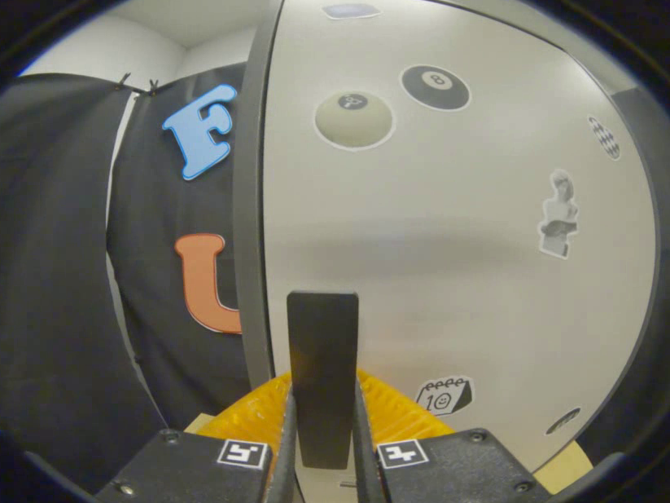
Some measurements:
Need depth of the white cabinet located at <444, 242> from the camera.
5.5 inches
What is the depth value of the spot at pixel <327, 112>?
5.7 inches
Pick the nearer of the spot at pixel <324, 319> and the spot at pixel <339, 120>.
the spot at pixel <324, 319>
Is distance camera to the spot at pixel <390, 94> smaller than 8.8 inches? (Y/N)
Y
